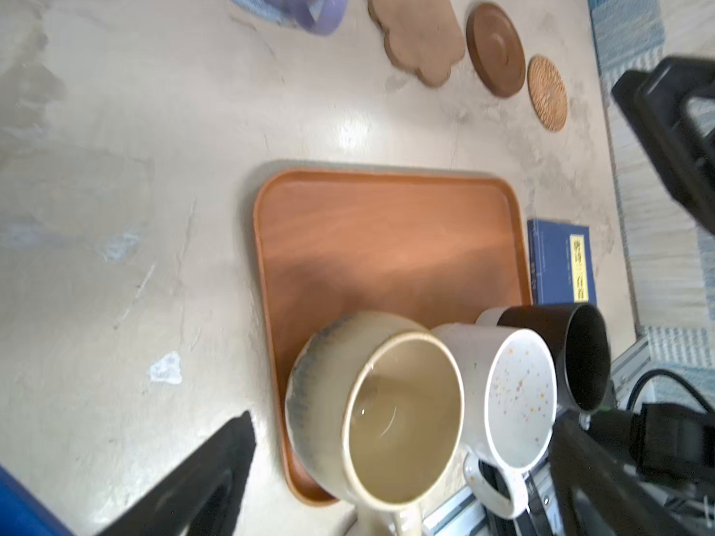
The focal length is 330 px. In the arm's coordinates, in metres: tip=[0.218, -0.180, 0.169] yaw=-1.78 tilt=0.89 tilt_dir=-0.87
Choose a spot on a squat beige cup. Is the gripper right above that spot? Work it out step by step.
Squat beige cup: pixel (375, 396)
Spot straight below the gripper: (253, 373)
Error right in the image ~ 0.082 m
Error up in the image ~ -0.020 m
Image right, in the arm's axes = (cos(yaw), sin(yaw)) = (cos(-1.78), sin(-1.78)) = (-0.208, -0.978)
Image up, in the arm's axes = (-sin(yaw), cos(yaw)) = (0.978, -0.208)
Move = error right * image right + error up * image up = 0.082 * (-0.208, -0.978) + (-0.020) * (0.978, -0.208) = (-0.037, -0.076) m
Target = tip + move = (0.218, -0.180) + (-0.037, -0.076) = (0.181, -0.256) m
Length of the move = sqrt((-0.037)**2 + (-0.076)**2) = 0.085 m
Lined up (within 0.02 m)? 0.085 >= 0.02, so no
